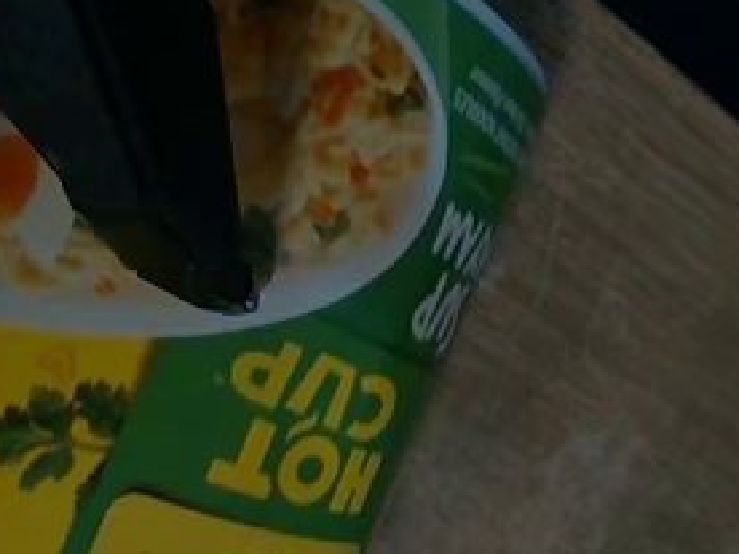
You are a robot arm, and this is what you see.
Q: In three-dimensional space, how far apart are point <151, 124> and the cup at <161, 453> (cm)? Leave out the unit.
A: 4.9
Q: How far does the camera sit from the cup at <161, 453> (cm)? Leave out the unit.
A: 12.0
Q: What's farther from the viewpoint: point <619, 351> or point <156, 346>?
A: point <619, 351>
